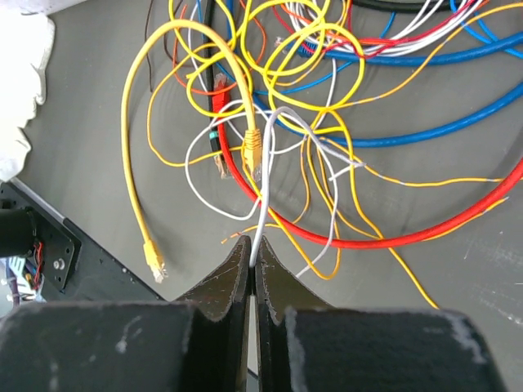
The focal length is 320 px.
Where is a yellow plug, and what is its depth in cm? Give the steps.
Position in the image: (153, 257)
Edges: (146, 242), (163, 279)
Size in pixels = sqrt((163 - 146)**2 + (279 - 242)**2) = 41 px
Physical size ~ 4.0 cm
Depth = focal length * physical size / size in pixels = 320 * 4.0 / 41 = 31.2 cm
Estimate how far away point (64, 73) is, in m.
0.408
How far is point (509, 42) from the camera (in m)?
0.184
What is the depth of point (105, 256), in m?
0.368
